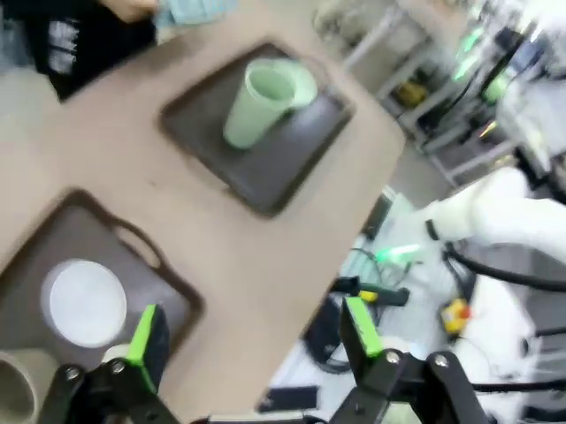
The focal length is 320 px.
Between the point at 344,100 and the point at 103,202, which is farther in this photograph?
the point at 344,100

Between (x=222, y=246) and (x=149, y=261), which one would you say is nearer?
(x=149, y=261)

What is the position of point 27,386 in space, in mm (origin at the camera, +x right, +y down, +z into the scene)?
(-263, 178, 231)

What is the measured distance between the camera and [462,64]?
1704 mm

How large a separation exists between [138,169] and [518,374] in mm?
1431

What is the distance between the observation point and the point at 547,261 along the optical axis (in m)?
2.597

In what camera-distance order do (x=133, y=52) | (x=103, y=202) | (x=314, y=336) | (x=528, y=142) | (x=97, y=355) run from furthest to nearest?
(x=528, y=142), (x=314, y=336), (x=133, y=52), (x=103, y=202), (x=97, y=355)

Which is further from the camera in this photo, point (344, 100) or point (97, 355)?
point (344, 100)

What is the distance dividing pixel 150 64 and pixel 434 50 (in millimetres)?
1907

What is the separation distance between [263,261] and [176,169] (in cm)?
22.3

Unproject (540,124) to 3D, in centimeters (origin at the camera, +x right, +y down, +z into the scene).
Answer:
(175.5, -62.2, 154.2)

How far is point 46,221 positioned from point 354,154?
646mm

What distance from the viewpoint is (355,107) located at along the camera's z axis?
2.588ft

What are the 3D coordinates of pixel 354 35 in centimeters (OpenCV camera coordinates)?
(70.2, -165.0, 251.2)

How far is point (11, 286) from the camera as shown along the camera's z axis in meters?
0.365

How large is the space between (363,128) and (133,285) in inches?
25.17

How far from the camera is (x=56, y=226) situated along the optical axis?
0.422 m

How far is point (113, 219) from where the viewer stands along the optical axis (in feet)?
1.507

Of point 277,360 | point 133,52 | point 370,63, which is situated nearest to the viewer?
point 277,360

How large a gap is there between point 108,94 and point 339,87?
1.844ft

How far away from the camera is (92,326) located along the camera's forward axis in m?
0.370

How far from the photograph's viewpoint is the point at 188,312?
0.474m

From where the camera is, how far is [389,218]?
0.892m
